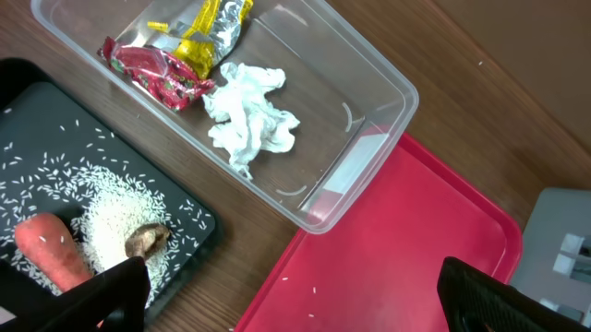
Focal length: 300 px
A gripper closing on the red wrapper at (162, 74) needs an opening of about 2 inches.
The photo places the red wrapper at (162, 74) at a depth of 13 inches.
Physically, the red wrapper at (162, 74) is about 4 inches in length.
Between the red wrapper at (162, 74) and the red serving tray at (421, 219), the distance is 15 inches.
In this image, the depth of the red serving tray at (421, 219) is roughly 16 inches.
